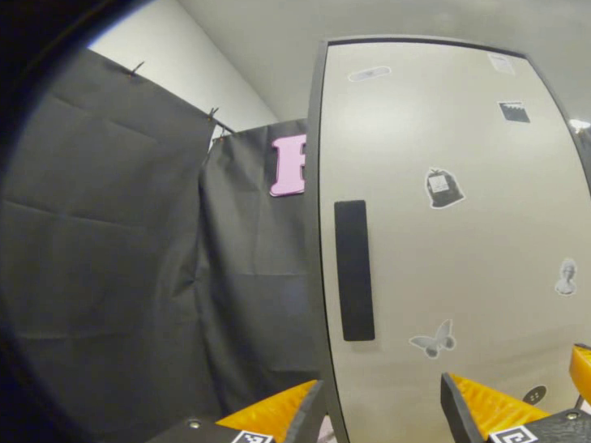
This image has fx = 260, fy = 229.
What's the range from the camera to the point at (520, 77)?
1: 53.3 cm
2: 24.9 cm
2
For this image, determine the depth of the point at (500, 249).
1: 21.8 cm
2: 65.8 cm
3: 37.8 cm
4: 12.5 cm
1
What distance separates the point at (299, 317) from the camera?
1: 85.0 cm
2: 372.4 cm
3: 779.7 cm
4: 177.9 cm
1
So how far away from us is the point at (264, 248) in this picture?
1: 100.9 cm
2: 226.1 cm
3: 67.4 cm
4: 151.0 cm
1
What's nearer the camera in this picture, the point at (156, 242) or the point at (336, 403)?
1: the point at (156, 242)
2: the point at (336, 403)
2
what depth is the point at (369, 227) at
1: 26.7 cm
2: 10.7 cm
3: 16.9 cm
1
